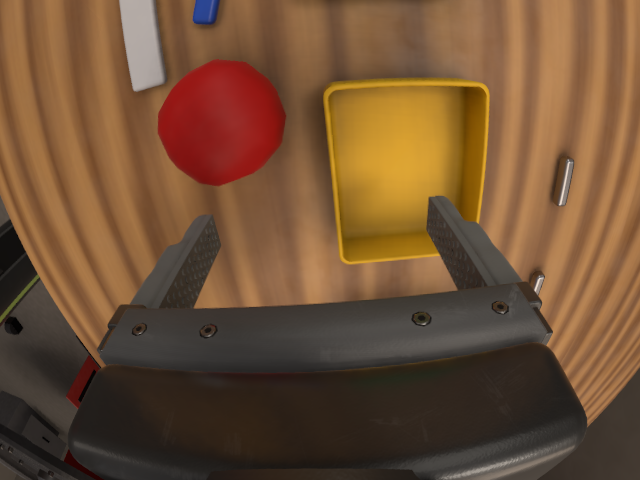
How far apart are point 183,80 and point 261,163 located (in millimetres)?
64

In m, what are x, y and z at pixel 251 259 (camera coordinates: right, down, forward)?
(-0.058, 0.017, 0.268)

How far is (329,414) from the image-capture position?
0.05 meters

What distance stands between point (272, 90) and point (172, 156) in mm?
65

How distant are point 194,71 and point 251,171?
65mm

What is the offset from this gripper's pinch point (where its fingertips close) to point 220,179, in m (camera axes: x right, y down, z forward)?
(-0.055, -0.023, 0.004)

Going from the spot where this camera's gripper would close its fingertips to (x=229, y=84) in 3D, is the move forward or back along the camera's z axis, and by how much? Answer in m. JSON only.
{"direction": "back", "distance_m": 0.024}

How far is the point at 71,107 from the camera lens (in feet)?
0.63

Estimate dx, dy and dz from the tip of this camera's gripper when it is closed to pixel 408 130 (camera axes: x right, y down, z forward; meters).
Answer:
(0.060, -0.065, 0.042)

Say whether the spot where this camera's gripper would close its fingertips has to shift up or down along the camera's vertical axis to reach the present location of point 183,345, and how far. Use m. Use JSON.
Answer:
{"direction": "down", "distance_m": 0.035}

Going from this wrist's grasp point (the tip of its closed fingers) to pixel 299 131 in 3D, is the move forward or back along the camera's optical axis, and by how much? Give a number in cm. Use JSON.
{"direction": "forward", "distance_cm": 4.8}

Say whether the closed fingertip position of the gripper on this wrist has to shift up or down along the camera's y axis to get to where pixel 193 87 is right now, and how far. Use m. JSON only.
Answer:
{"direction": "up", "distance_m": 0.066}

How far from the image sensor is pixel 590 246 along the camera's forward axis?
0.26 m

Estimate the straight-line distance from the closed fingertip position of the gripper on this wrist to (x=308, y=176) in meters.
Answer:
0.08

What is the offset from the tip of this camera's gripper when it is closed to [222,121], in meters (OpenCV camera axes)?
(-0.047, -0.047, -0.022)

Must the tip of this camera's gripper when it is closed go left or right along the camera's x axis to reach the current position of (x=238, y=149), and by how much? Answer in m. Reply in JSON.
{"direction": "left", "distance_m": 0.041}

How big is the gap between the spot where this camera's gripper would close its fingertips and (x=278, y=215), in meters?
0.09

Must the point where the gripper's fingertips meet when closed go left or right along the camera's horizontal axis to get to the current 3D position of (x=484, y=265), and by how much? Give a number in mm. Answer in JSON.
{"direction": "right", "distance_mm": 58}

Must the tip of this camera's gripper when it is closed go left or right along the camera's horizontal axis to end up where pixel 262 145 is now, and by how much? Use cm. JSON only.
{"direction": "left", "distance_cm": 3.0}

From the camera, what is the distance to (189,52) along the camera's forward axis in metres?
0.18
